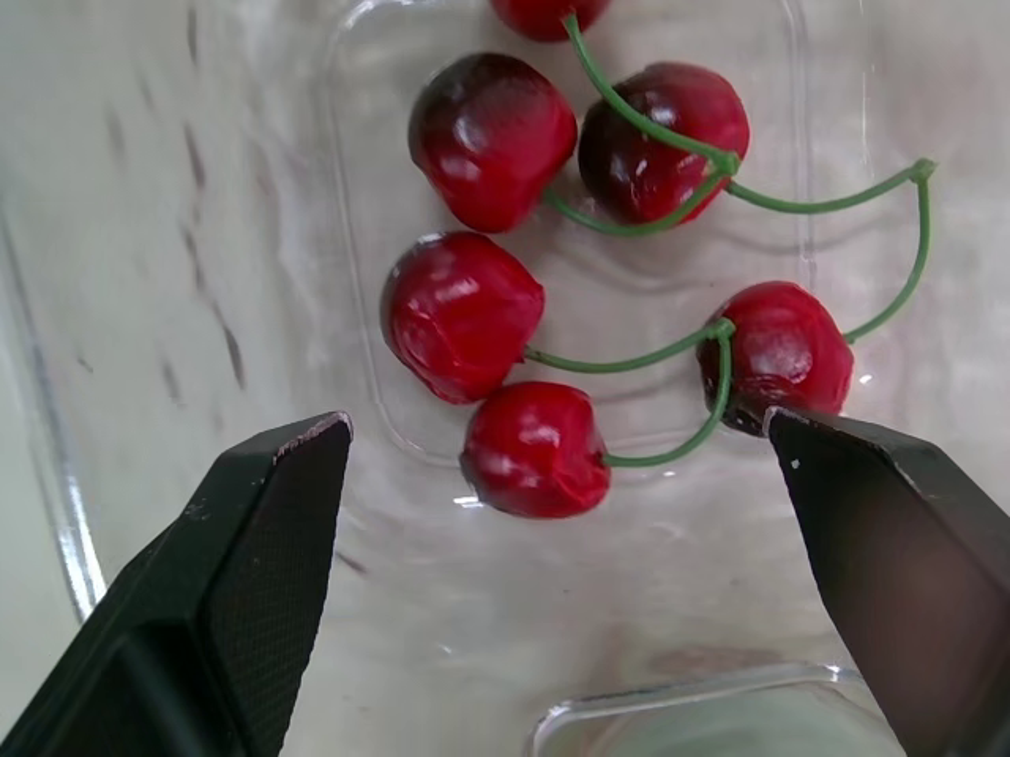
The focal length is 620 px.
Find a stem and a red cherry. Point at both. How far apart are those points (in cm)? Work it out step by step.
Stem: at (723, 330), depth ≈ 12.6 cm
Red cherry: at (493, 126), depth ≈ 10.5 cm
Difference in the image plane ≈ 5.7 cm
Depth difference = 12.6 − 10.5 = 2.1 cm
Distance = √(difference in the image plane² + depth difference²) = √(5.7² + 2.1²) = 6.1 cm
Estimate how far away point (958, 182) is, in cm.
13.8
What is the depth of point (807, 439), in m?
0.09
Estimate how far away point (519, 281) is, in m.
0.12
